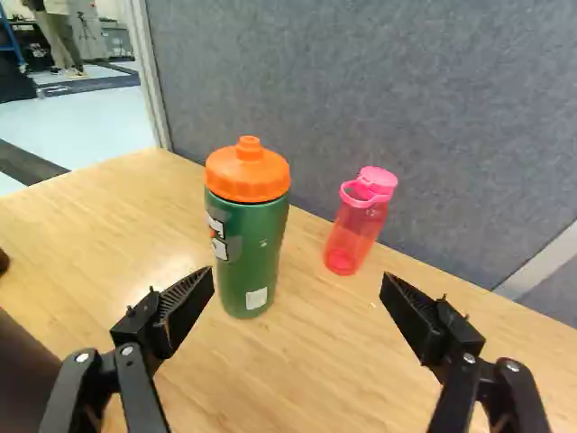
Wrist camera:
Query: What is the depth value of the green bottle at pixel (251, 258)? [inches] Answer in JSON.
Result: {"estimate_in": 8.0}
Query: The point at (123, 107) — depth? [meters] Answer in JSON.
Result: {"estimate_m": 2.752}
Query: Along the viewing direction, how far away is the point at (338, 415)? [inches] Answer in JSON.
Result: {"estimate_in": 8.8}
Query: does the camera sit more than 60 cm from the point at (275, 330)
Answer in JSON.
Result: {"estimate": false}
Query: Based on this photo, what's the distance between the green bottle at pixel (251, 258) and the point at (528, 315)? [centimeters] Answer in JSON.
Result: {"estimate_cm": 49.1}
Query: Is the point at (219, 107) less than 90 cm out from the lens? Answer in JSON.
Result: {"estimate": true}
